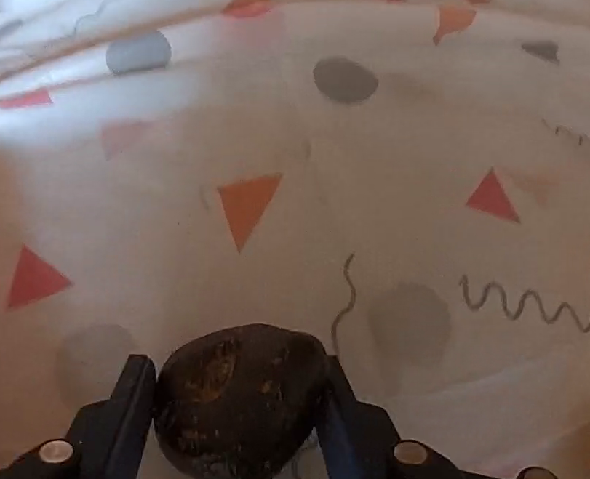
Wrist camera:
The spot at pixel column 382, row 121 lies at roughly 19cm from the camera.
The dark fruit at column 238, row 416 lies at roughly 9cm from the camera.
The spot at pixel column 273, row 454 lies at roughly 9cm from the camera.
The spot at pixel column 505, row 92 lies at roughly 21cm from the camera.
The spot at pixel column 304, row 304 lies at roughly 15cm from the camera.
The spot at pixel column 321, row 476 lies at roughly 11cm from the camera.
